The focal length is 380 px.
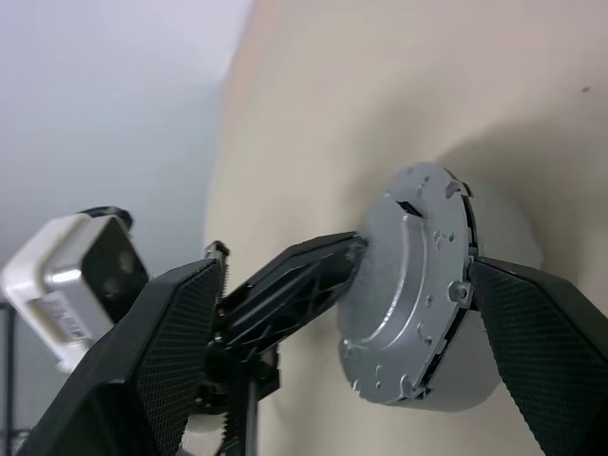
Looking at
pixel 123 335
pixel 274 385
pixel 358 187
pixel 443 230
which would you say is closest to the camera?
pixel 123 335

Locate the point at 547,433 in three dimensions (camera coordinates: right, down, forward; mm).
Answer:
(46, 38, 68)

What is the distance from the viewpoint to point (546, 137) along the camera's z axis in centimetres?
13.2

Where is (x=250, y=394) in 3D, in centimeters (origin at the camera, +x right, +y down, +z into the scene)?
(-2.1, 7.1, 15.7)

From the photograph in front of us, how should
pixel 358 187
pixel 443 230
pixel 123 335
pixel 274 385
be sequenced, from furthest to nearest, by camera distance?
pixel 358 187 > pixel 274 385 > pixel 443 230 > pixel 123 335

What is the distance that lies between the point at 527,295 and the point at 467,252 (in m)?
0.025

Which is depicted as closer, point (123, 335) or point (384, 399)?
point (123, 335)

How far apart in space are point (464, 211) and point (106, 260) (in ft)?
0.399

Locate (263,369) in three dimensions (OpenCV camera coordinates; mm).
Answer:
(-16, 63, 163)

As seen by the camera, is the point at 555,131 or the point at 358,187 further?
the point at 358,187

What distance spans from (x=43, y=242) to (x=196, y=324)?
0.088 metres

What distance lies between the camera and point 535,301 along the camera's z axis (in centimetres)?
7.2

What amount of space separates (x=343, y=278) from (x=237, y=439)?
0.267 feet

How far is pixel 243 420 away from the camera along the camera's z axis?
155 mm

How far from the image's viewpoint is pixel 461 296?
0.097 meters

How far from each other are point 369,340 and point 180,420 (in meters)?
0.075

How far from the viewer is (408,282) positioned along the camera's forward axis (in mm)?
118

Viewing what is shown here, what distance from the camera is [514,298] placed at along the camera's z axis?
7.9 cm

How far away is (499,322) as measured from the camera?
84mm

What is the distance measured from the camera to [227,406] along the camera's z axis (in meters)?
0.157

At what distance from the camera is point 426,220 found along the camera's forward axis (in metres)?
0.121

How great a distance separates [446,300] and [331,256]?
0.050 meters

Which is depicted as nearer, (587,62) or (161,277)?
(161,277)
